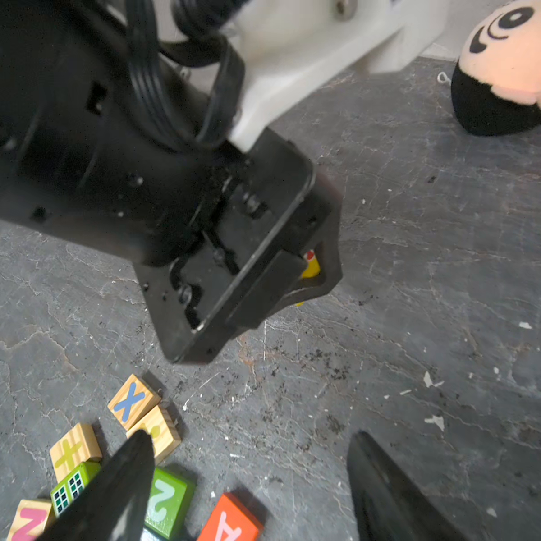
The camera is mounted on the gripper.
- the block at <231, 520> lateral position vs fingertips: 1.5 centimeters left
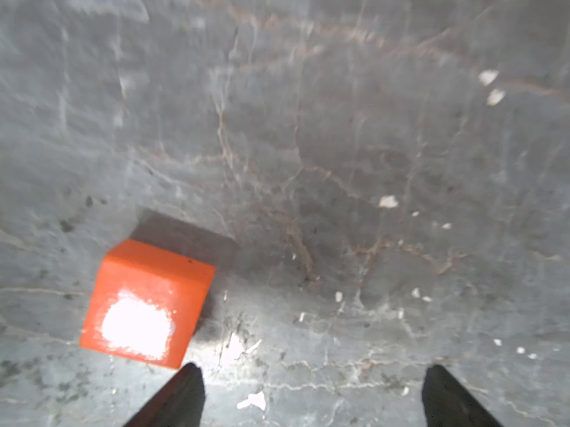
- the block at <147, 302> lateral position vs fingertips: 5.0 centimeters left
